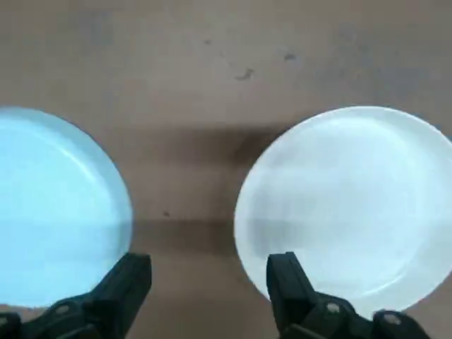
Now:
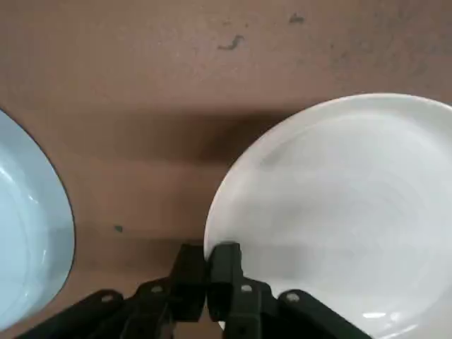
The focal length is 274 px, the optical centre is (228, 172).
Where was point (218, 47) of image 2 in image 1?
[235, 78]
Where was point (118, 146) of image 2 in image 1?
[165, 153]
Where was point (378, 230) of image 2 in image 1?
[362, 205]
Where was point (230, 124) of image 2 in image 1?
[247, 132]
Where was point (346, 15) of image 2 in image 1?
[324, 51]
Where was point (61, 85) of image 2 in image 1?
[124, 112]
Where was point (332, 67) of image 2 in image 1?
[317, 87]
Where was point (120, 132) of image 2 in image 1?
[167, 143]
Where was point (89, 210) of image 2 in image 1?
[144, 202]
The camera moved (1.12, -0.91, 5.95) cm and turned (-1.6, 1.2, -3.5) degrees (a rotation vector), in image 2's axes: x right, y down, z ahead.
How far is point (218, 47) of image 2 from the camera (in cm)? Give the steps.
Match in image 1: (235, 78)
Lens distortion: small
Without the rotation = (235, 78) rotated by (1.6, -1.2, 3.5) degrees = (235, 70)
Shift in y = 70 - 47 = 23 px
Pixels from centre = 70 - 172 = -102 px
Depth = (focal length * move down - pixels from centre * move ahead) / shift = (274 * (-0.91) - (-102) * 5.95) / 23 = (-249.34 - (-606.9)) / 23 = 357.56 / 23 = 15.5 cm
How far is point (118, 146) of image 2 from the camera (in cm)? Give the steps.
Match in image 1: (165, 153)
Lens distortion: small
Without the rotation = (165, 153) rotated by (1.6, -1.2, 3.5) degrees = (160, 141)
Shift in x = 160 - 118 = 42 px
Pixels from centre = 160 - 228 = -68 px
Depth = (focal length * move right - pixels from centre * move ahead) / shift = (274 * 1.12 - (-68) * 5.95) / 42 = (306.88 - (-404.6)) / 42 = 711.48 / 42 = 16.9 cm
